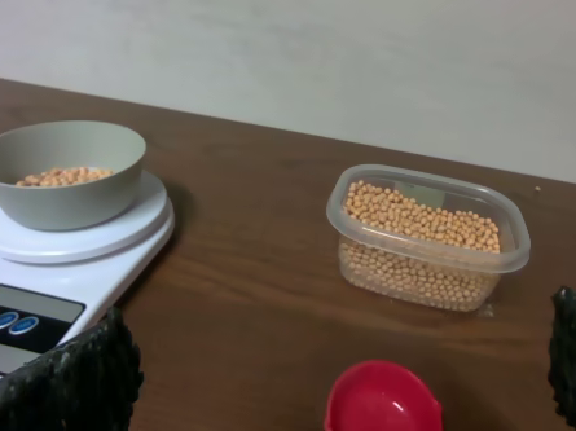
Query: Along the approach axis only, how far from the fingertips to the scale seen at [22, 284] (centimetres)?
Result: Approximately 16.3 centimetres.
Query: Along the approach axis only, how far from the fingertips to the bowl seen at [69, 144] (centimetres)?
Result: Approximately 28.3 centimetres.
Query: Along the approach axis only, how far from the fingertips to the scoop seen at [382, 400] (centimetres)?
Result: Approximately 10.7 centimetres.
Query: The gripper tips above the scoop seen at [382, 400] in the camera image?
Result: Yes.
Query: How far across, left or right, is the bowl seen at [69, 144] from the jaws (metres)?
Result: Left by 0.235 metres.
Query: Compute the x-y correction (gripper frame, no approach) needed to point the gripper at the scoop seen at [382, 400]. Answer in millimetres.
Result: Right by 30 millimetres and down by 146 millimetres.
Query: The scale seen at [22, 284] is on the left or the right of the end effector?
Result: Left.
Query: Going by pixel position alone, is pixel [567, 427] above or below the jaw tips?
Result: Below.
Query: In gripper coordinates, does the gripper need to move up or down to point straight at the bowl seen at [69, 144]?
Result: Down.
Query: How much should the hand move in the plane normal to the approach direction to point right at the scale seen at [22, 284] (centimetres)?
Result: Left by 21.5 centimetres and down by 10.4 centimetres.
